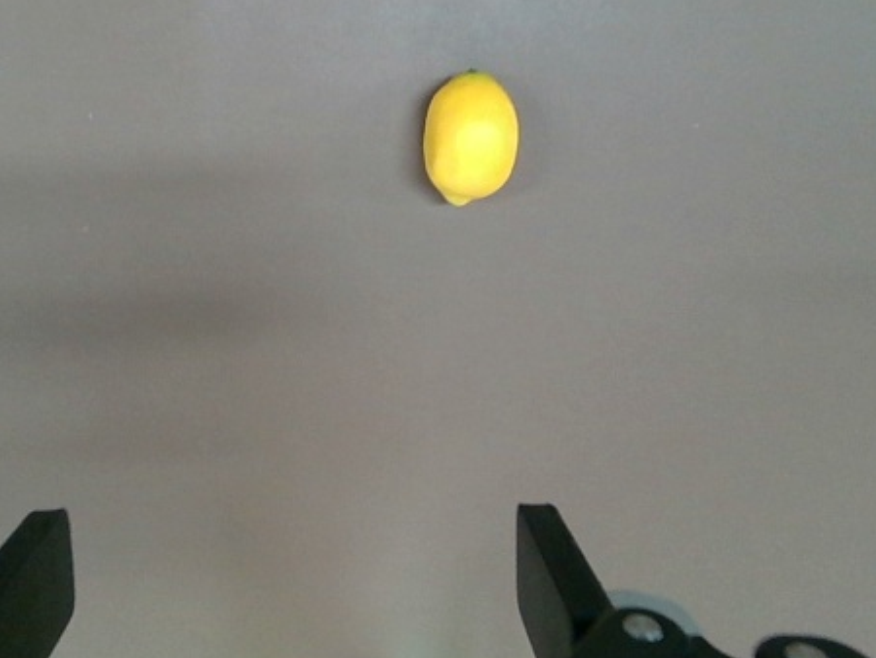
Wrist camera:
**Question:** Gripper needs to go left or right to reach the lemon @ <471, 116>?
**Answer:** Going by the photo, right.

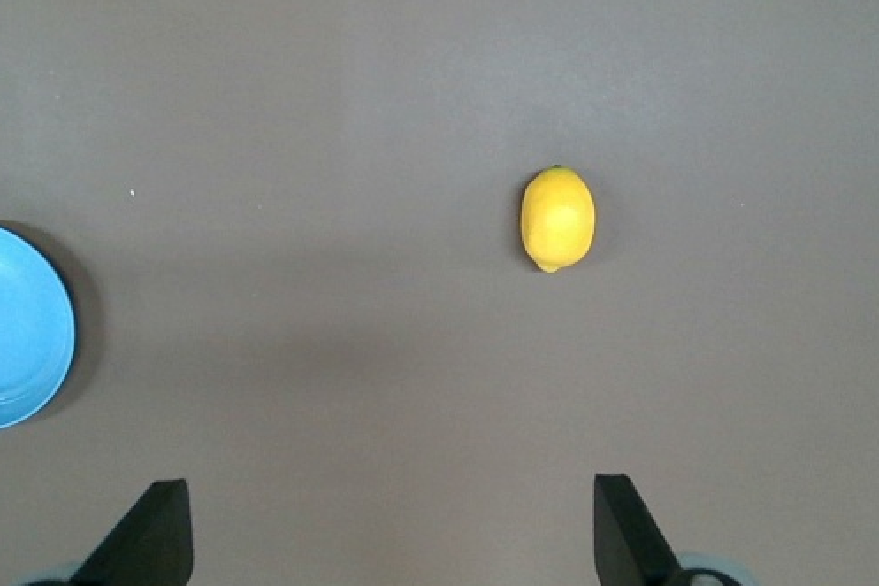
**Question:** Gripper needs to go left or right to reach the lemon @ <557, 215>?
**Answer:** Going by the photo, right.

